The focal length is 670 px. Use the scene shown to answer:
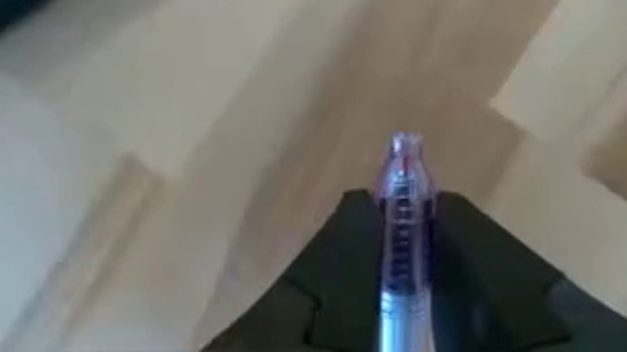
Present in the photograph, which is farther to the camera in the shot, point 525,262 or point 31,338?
point 31,338

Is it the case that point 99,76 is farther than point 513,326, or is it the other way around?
point 99,76

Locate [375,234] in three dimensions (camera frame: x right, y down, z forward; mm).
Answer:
(8, 7, 88)

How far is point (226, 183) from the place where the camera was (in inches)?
5.38

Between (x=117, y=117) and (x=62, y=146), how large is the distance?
1.3 centimetres

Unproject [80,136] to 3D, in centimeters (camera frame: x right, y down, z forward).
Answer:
(-4.7, -0.8, 13.6)

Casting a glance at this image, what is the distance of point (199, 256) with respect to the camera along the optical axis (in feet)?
0.46

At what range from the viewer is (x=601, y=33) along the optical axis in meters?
0.13

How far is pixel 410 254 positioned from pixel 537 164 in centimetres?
5.3

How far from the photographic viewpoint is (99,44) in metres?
0.13

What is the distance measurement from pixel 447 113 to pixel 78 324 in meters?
0.09

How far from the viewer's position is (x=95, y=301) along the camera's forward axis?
14.0 centimetres

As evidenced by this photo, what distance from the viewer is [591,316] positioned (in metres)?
0.07

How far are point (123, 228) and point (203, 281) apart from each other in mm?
19

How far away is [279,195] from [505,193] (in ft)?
0.15

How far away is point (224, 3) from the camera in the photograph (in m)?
0.13

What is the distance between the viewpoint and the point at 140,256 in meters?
0.14

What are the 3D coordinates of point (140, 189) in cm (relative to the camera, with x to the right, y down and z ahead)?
(-3.5, 0.2, 13.7)

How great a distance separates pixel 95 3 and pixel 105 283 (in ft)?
0.19

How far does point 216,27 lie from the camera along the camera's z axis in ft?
0.43

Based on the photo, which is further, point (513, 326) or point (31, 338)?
point (31, 338)
